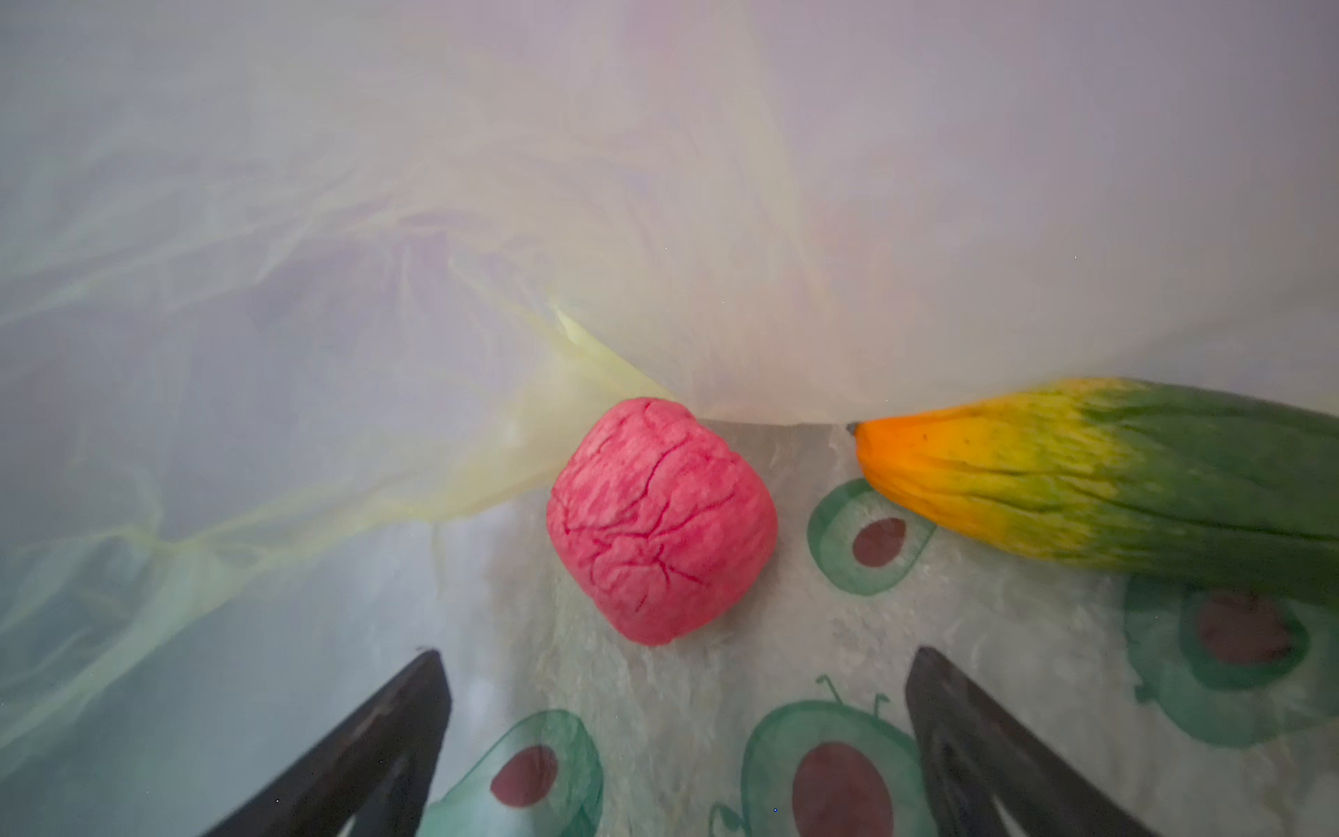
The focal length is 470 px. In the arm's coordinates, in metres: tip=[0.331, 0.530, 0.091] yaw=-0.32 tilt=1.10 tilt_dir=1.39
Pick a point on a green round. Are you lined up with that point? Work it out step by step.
Green round: at (853, 507)
Spot straight below the gripper: (725, 707)
Error right in the picture: about 0.050 m
Error up in the picture: about 0.056 m
Picture right, in the arm's axes = (cos(yaw), sin(yaw)) = (cos(-0.32), sin(-0.32)) = (0.949, -0.315)
Picture up, in the arm's axes = (-sin(yaw), cos(yaw)) = (0.315, 0.949)
Move = error right * picture right + error up * picture up = 0.050 * (0.949, -0.315) + 0.056 * (0.315, 0.949) = (0.065, 0.037) m
Target = tip + move = (0.331, 0.530) + (0.065, 0.037) = (0.396, 0.567) m
Distance to move = sqrt(0.065^2 + 0.037^2) = 0.075 m
Lined up (within 0.02 m)? 0.075 >= 0.02, so no
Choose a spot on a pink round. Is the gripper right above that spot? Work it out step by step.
Pink round: at (662, 510)
Spot straight below the gripper: (725, 707)
Error right in the picture: about -0.004 m
Error up in the picture: about 0.037 m
Picture right, in the arm's axes = (cos(yaw), sin(yaw)) = (cos(-0.32), sin(-0.32)) = (0.949, -0.315)
Picture up, in the arm's axes = (-sin(yaw), cos(yaw)) = (0.315, 0.949)
Move = error right * picture right + error up * picture up = -0.004 * (0.949, -0.315) + 0.037 * (0.315, 0.949) = (0.008, 0.036) m
Target = tip + move = (0.331, 0.530) + (0.008, 0.036) = (0.339, 0.566) m
Distance to move = sqrt(0.008^2 + 0.036^2) = 0.037 m
Lined up (within 0.02 m)? 0.037 >= 0.02, so no
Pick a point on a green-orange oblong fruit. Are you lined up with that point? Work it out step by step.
Green-orange oblong fruit: at (1123, 475)
Spot straight below the gripper: (725, 707)
Error right in the picture: about 0.106 m
Error up in the picture: about 0.038 m
Picture right, in the arm's axes = (cos(yaw), sin(yaw)) = (cos(-0.32), sin(-0.32)) = (0.949, -0.315)
Picture up, in the arm's axes = (-sin(yaw), cos(yaw)) = (0.315, 0.949)
Move = error right * picture right + error up * picture up = 0.106 * (0.949, -0.315) + 0.038 * (0.315, 0.949) = (0.113, 0.003) m
Target = tip + move = (0.331, 0.530) + (0.113, 0.003) = (0.444, 0.533) m
Distance to move = sqrt(0.113^2 + 0.003^2) = 0.113 m
Lined up (within 0.02 m)? 0.113 >= 0.02, so no
